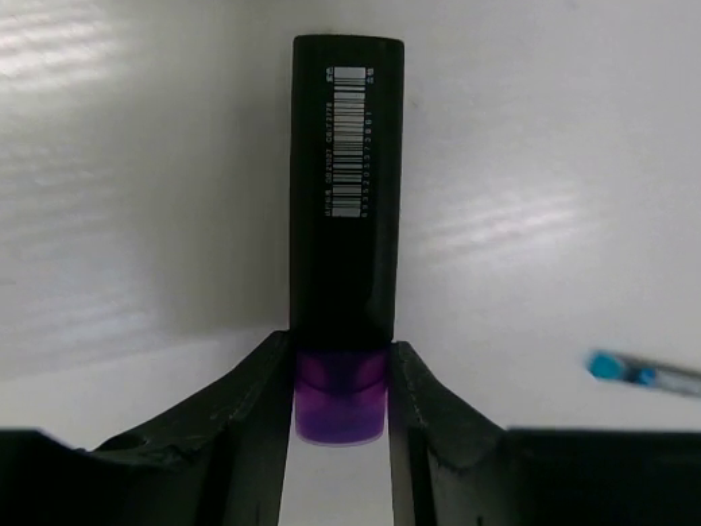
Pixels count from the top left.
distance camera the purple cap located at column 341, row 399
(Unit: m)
0.137m

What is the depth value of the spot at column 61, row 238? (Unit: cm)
13.2cm

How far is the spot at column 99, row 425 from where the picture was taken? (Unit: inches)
6.1in

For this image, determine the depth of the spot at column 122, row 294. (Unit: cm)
14.2cm

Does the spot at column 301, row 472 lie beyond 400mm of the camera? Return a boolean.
false

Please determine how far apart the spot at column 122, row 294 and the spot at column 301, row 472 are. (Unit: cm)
9.1cm

